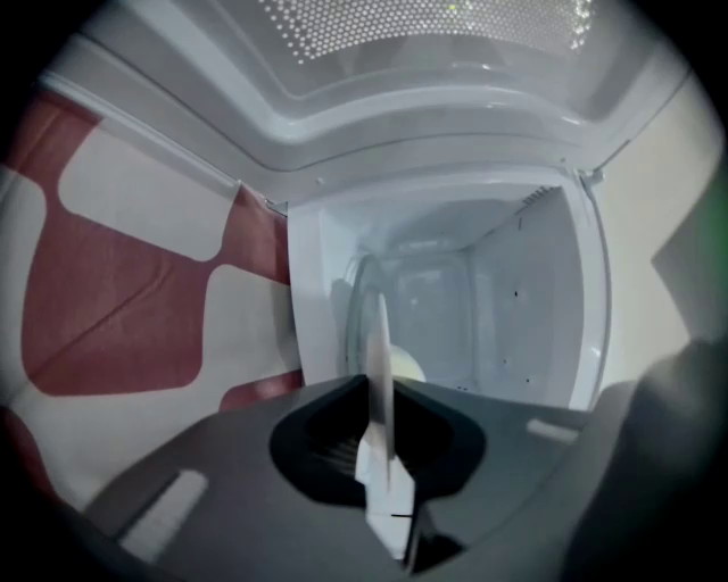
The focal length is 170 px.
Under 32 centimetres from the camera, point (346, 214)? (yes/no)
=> Yes
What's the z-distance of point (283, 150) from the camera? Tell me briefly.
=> About 7 centimetres.
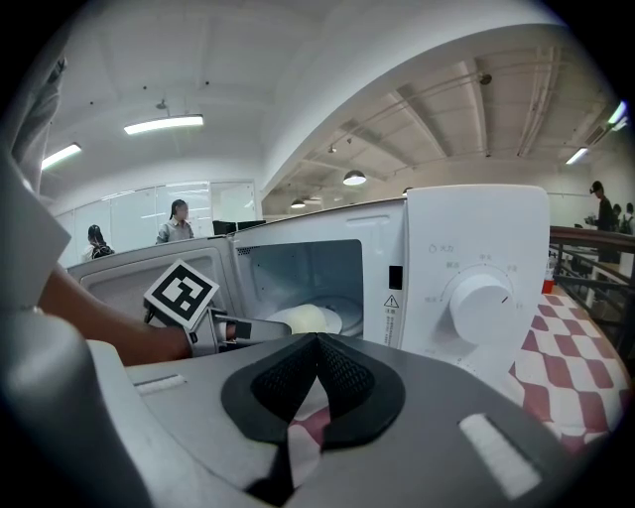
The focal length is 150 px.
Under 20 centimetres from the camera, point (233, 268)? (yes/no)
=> No
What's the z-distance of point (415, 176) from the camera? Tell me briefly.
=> About 419 centimetres.
